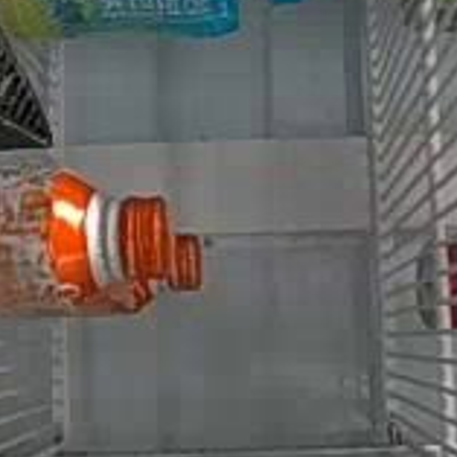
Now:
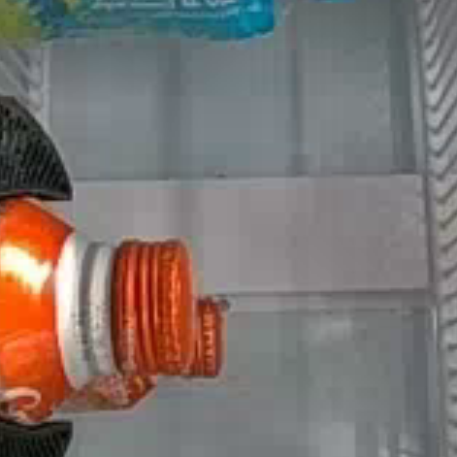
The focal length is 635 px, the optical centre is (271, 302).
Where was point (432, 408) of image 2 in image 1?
[373, 326]
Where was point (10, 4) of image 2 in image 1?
[40, 14]
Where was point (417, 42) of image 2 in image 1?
[365, 31]
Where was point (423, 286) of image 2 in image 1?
[366, 227]
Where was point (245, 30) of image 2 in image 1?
[216, 30]
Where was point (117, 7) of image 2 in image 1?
[120, 15]
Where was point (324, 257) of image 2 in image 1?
[288, 204]
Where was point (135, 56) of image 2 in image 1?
[134, 39]
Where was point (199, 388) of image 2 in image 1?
[190, 309]
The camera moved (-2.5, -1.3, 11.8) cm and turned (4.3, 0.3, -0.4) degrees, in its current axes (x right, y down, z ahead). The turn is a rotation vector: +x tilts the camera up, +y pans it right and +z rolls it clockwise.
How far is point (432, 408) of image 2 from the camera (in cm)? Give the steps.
Match in image 1: (373, 326)
Lens distortion: small
Corrected for the turn = (373, 326) rotated by (-4.3, -0.3, 0.4) degrees = (370, 375)
Disparity in x = 370 - 432 = -62 px
Pixels from centre = 370 - 271 = 99 px
Depth = (focal length * move right - pixels from centre * move ahead) / disparity = (635 * (-2.5) - 99 * 11.8) / (-62) = (-1587.5 - 1168.2) / (-62) = -2755.7 / (-62) = 44.4 cm
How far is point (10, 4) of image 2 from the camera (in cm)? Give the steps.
Match in image 1: (40, 14)
Lens distortion: small
Corrected for the turn = (40, 14) rotated by (-4.3, -0.3, 0.4) degrees = (45, 68)
Disparity in y = 68 - 4 = 64 px
Pixels from centre = 68 - 302 = -234 px
Depth = (focal length * move down - pixels from centre * move ahead) / disparity = (635 * (-1.3) - (-234) * 11.8) / 64 = (-825.5 - (-2761.2)) / 64 = 1935.7 / 64 = 30.2 cm
